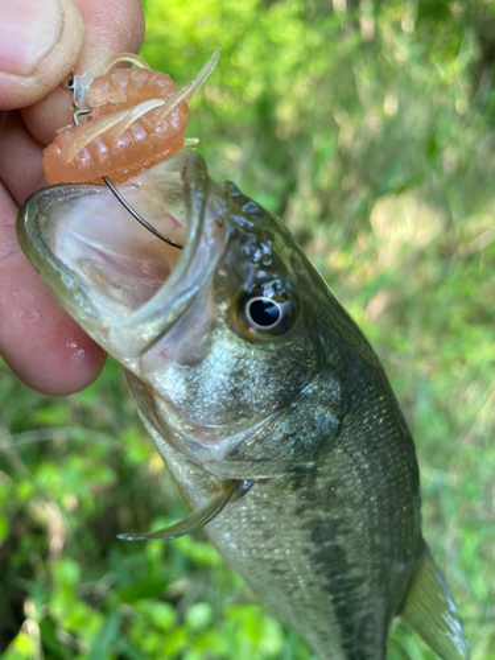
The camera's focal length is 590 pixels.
Question: What's the camera's distance to the orange lure seen at (122, 124)?
Answer: Its depth is about 10.3 centimeters.

Question: Verify: the surface at (48, 124) has smaller depth from the camera than the surface at (251, 267). (yes/no)
Answer: No.

Question: How far back from the lens is the surface at (214, 255)?
Answer: Estimated at 9.8 centimeters.

Question: Depth of the surface at (144, 174) from the viewer?
Answer: I'd estimate 10.8 centimeters.

Question: How distant is the orange lure seen at (122, 124) from the surface at (214, 255)?
Answer: About 2.9 centimeters.

